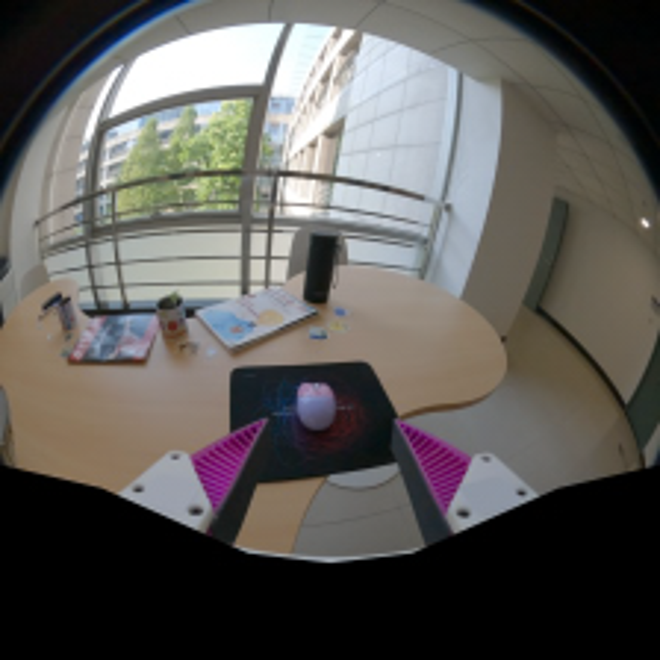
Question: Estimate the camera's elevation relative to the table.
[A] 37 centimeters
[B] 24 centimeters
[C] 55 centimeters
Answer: A

